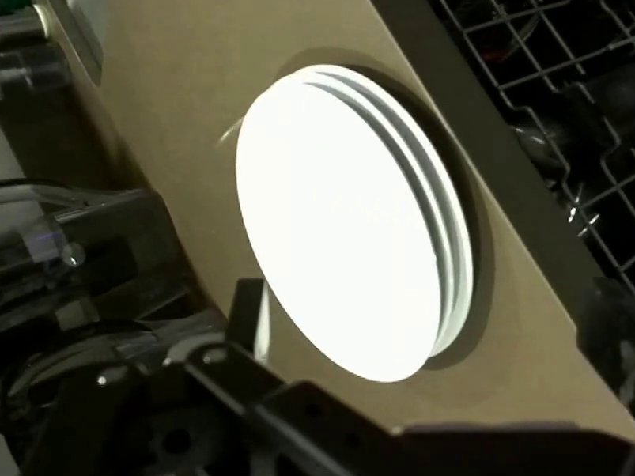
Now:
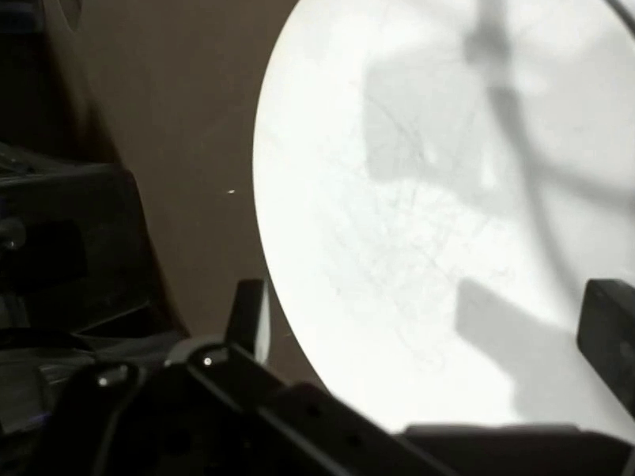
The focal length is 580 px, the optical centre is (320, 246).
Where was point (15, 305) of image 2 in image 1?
[89, 305]
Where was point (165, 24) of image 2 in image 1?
[168, 91]
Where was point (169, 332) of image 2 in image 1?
[206, 310]
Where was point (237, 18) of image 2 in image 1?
[217, 94]
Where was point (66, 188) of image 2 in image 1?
[113, 213]
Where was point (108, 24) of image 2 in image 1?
[125, 84]
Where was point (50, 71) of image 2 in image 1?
[80, 114]
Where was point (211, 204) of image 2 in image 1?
[220, 216]
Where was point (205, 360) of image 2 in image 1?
on the gripper
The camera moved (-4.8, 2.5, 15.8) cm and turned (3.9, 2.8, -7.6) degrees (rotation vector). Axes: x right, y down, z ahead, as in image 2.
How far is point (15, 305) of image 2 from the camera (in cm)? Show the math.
Same point in image 1: (89, 305)
Lens distortion: small
With the camera's turn undone = (89, 305) rotated by (-3.9, -2.8, 7.6) degrees = (45, 313)
Parallax in x = 45 - 15 = 30 px
Pixels from centre = 45 - 320 = -275 px
Depth = (focal length * move right - pixels from centre * move ahead) / parallax = (580 * (-4.8) - (-275) * 15.8) / 30 = (-2784 - (-4345)) / 30 = 1561 / 30 = 52.0 cm
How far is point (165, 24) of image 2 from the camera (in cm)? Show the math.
Same point in image 1: (168, 91)
Lens distortion: small
With the camera's turn undone = (168, 91) rotated by (-3.9, -2.8, 7.6) degrees = (160, 110)
Parallax in y = 110 - 24 = 86 px
Pixels from centre = 110 - 246 = -136 px
Depth = (focal length * move down - pixels from centre * move ahead) / parallax = (580 * 2.5 - (-136) * 15.8) / 86 = (1450 - (-2148.8)) / 86 = 3598.8 / 86 = 41.8 cm
